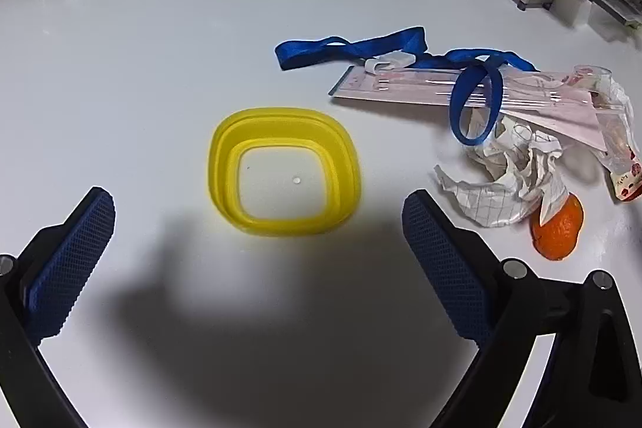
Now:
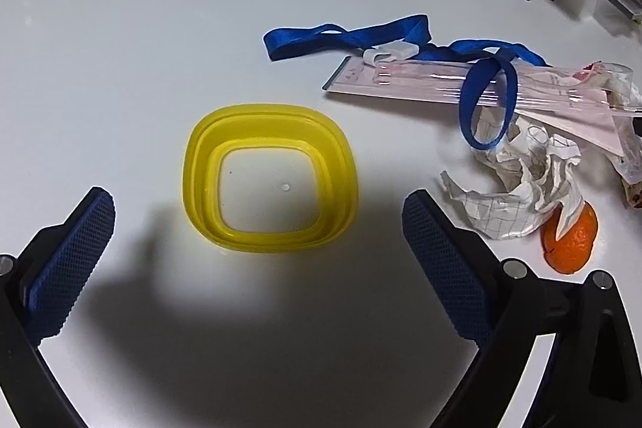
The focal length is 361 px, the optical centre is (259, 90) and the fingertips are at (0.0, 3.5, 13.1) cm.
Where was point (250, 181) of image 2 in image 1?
[266, 175]
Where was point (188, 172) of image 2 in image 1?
[212, 167]
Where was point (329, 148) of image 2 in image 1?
[335, 147]
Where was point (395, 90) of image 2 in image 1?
[394, 94]
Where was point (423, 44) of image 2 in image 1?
[420, 54]
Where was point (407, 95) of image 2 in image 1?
[405, 99]
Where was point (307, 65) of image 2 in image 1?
[315, 73]
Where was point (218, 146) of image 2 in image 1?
[237, 145]
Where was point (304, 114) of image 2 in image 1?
[313, 116]
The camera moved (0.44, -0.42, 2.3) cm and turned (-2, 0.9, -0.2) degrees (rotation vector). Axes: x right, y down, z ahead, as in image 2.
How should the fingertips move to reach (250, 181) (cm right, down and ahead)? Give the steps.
Match in image 1: (266, 175)
Lens distortion: small
Without the rotation = (266, 175) rotated by (2, -0.9, 0.2) degrees = (260, 162)
Shift in y = 162 − 181 = -19 px
Pixels from centre = 162 − 90 = 72 px
Depth = (focal length × move down − pixels from centre × move ahead) / shift = (361 × (-0.42) − 72 × 2.3) / (-19) = (-151.62 − 165.6) / (-19) = -317.22 / (-19) = 16.7 cm
Right of the camera = (x − centre x) × depth / focal length = (250 − 259) × 16.7 / 361 = -0.4 cm
Down from the camera = (y − centre y) × depth / focal length = (181 − 90) × 16.7 / 361 = 4.2 cm
From the fingertips = (right, down, depth) − fingertips = (-0.4, 4.2, 16.7) − (0.0, 3.5, 13.1) = (-0.4, 0.7, 3.6) cm
If I closed now, would that point be between the fingertips? no
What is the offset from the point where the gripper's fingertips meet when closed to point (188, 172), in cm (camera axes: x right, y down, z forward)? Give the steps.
Match in image 1: (212, 167)
Lens distortion: small
Without the rotation = (212, 167) rotated by (2, -0.9, 0.2) degrees = (206, 154)
Shift in x = 206 − 188 = 18 px
Pixels from centre = 206 − 259 = -53 px
Depth = (focal length × move right − pixels from centre × move ahead) / shift = (361 × 0.44 − (-53) × 2.3) / 18 = (158.84 − (-121.9)) / 18 = 280.74 / 18 = 15.6 cm
Right of the camera ≈ -3.2 cm
Down from the camera ≈ 3.7 cm
From the fingertips = (right, down, depth) − fingertips = (-3.2, 3.7, 15.6) − (0.0, 3.5, 13.1) = (-3.2, 0.2, 2.5) cm
If I closed now, would that point be between the fingertips? no
